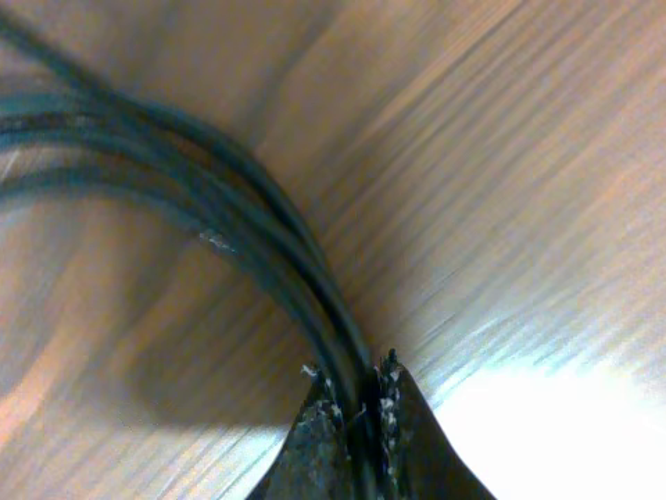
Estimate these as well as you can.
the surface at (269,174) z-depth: 4 inches
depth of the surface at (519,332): 4 inches
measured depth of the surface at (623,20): 4 inches
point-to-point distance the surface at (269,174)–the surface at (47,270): 2 inches
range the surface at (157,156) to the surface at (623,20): 4 inches
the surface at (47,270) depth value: 4 inches
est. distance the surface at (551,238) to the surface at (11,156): 5 inches
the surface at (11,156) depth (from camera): 4 inches
